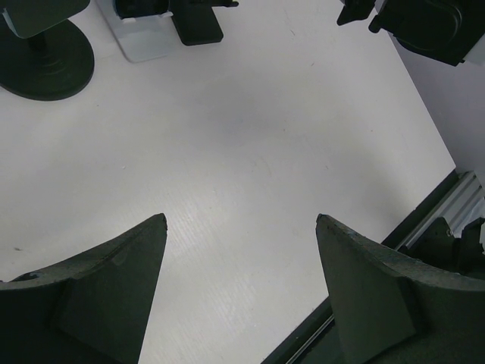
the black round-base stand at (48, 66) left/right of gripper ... left
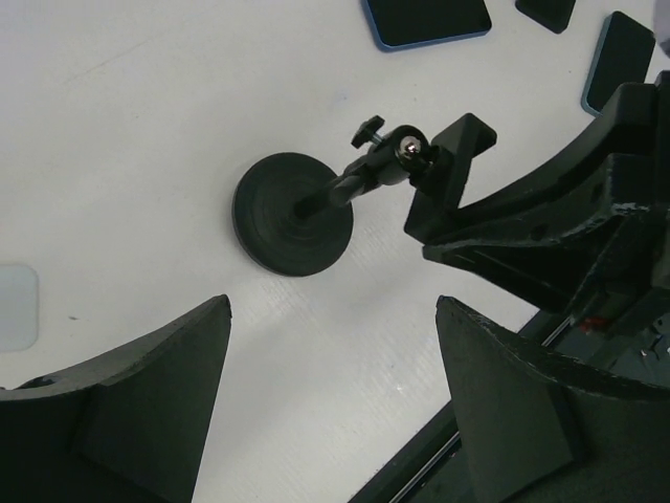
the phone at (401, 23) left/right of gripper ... right
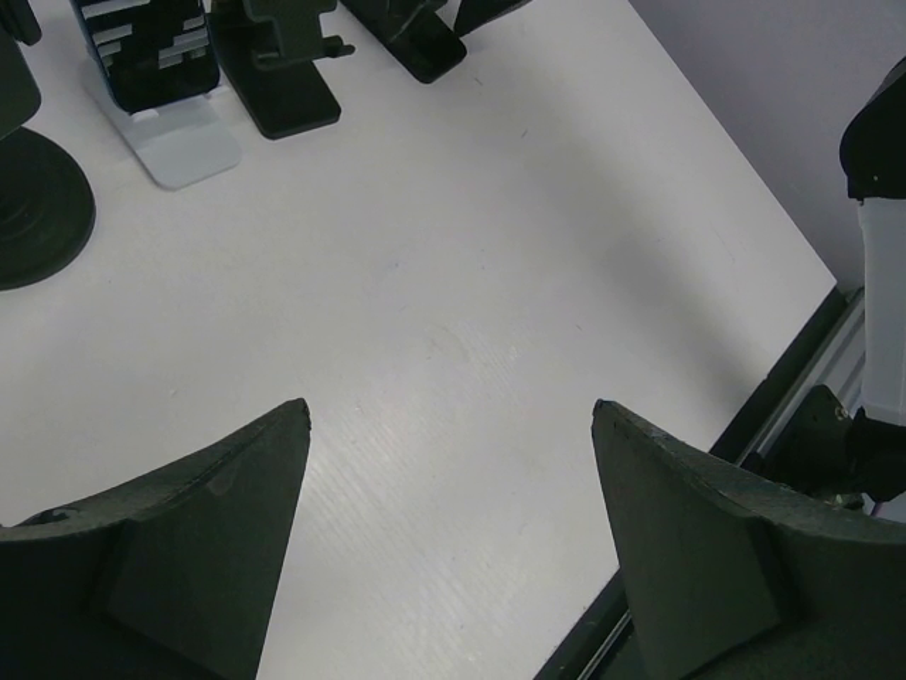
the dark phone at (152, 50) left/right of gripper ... left
